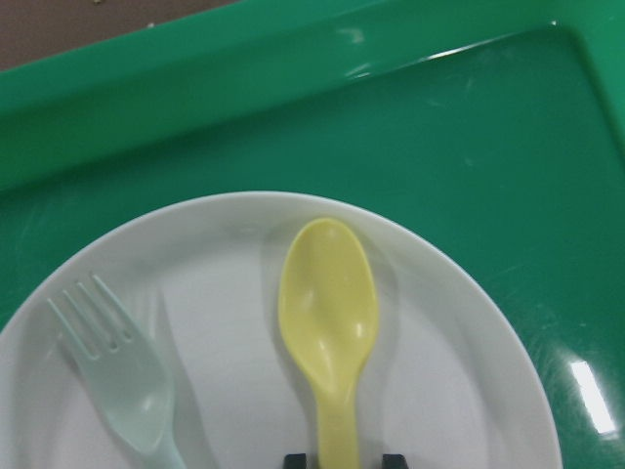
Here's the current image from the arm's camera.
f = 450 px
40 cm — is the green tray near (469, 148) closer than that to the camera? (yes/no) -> Yes
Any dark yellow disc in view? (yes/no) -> No
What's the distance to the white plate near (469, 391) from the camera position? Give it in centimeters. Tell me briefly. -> The white plate near (469, 391) appears at a camera distance of 15.8 cm.
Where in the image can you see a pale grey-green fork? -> (121, 376)
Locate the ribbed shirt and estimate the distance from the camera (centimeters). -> No ribbed shirt in view, so I can't say.
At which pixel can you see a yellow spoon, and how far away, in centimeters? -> (328, 313), 15.2 cm
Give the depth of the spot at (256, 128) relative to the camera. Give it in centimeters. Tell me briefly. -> The depth of the spot at (256, 128) is 17.1 cm.
